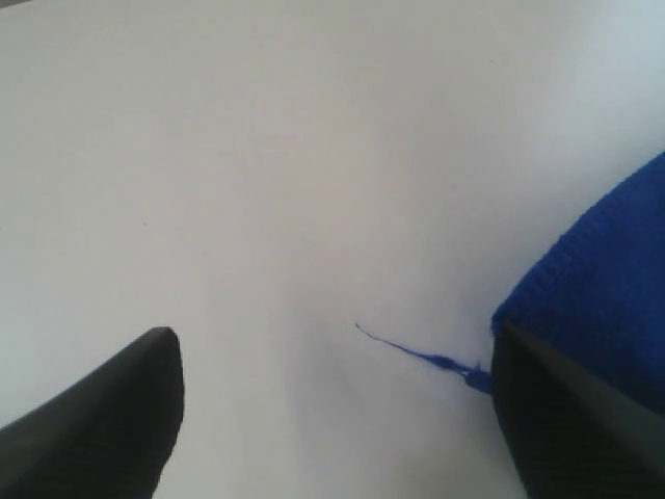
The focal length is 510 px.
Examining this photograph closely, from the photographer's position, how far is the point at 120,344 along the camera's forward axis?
201 mm

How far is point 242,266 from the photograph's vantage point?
0.22 meters

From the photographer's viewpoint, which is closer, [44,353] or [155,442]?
[155,442]

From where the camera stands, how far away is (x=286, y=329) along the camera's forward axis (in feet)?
0.67

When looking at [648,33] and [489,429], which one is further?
[648,33]

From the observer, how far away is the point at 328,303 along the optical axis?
20.8 cm

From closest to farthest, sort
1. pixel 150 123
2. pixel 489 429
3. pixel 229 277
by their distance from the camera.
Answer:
pixel 489 429 → pixel 229 277 → pixel 150 123

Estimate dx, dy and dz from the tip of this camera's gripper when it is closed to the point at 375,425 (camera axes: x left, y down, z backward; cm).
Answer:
(-1.5, 4.0, -6.6)

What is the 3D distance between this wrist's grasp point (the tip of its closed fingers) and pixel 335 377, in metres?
0.08

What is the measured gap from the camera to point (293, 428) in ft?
0.61

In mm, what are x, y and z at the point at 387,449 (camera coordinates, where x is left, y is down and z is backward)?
(-20, 79, -182)

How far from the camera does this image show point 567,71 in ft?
0.85

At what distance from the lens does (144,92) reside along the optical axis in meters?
0.27

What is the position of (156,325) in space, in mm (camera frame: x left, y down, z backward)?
(69, 39, -204)

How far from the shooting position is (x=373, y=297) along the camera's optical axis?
208 mm

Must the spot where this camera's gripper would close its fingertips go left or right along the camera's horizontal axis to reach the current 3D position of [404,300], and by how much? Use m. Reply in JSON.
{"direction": "right", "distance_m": 0.028}

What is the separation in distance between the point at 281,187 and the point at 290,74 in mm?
70

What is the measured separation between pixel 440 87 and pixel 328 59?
6.0 centimetres

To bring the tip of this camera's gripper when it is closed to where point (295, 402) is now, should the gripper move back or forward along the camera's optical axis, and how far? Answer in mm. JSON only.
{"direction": "forward", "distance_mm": 71}

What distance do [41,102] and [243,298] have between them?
0.16 m

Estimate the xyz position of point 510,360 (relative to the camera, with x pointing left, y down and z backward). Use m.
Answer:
(-0.038, 0.028, -0.108)

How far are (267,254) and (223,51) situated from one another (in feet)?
0.41

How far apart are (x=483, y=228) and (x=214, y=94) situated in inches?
5.87

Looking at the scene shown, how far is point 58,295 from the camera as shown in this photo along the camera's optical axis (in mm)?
213

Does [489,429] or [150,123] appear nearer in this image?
[489,429]

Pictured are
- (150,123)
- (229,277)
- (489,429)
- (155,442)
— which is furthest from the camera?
(150,123)

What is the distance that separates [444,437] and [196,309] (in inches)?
4.19
